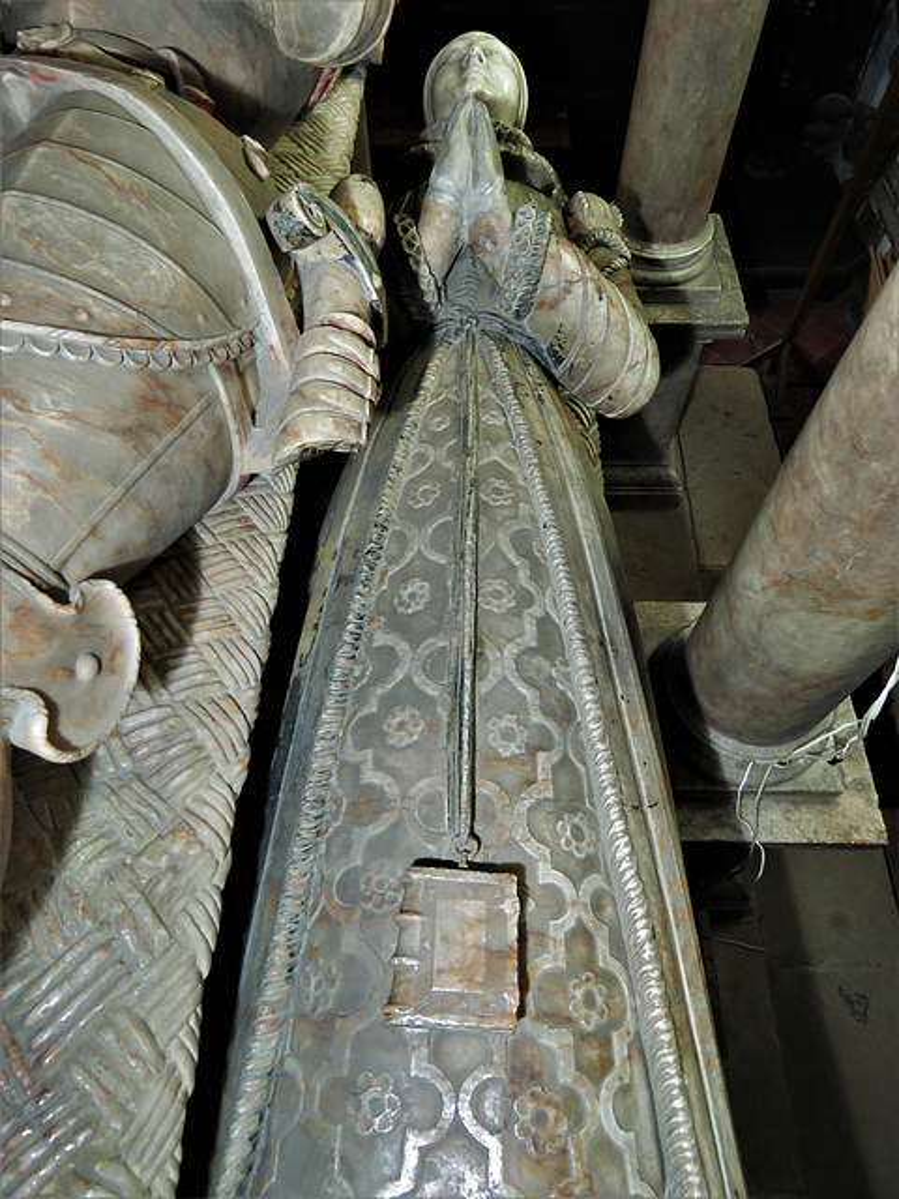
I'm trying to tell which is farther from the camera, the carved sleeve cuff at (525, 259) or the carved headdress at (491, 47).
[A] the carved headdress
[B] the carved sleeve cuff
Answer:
A
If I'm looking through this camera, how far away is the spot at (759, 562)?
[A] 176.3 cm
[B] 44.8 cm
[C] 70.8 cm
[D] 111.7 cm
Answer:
A
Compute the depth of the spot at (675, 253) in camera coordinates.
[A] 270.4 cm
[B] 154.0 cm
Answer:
A
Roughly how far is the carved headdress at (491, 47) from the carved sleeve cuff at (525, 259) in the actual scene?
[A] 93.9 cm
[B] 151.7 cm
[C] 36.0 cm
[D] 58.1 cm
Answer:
D
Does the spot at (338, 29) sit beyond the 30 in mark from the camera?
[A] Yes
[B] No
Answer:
A
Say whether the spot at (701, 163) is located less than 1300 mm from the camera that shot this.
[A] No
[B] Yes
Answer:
A
